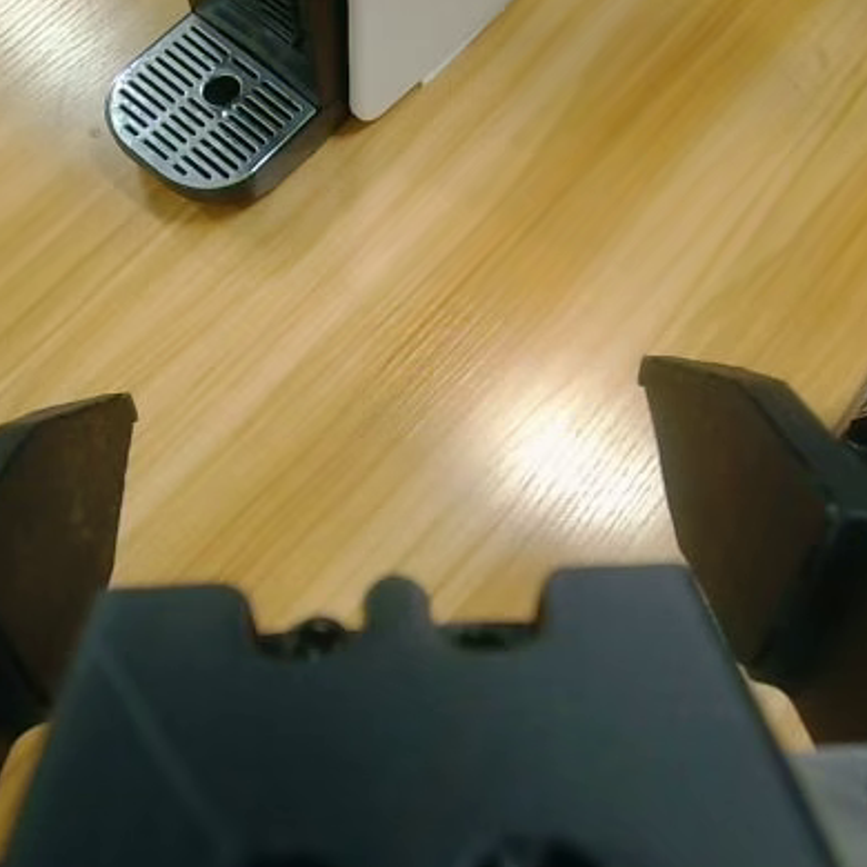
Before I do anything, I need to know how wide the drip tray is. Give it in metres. 0.082m
